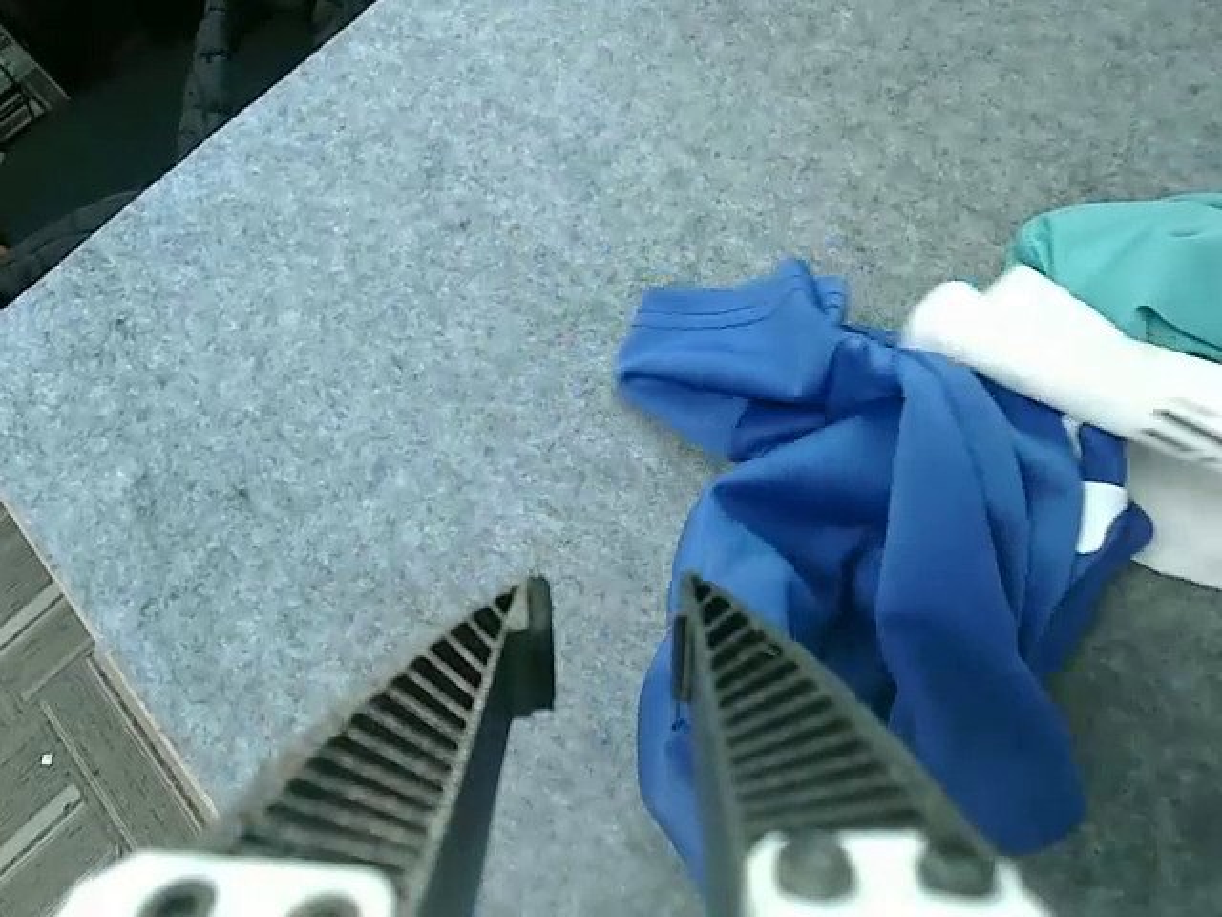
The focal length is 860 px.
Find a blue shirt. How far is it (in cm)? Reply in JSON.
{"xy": [860, 478], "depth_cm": 25.7}
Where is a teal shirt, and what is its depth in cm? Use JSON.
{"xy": [1138, 258], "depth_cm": 27.6}
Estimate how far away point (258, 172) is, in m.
0.398
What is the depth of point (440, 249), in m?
0.371
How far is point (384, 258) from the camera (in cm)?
37.3
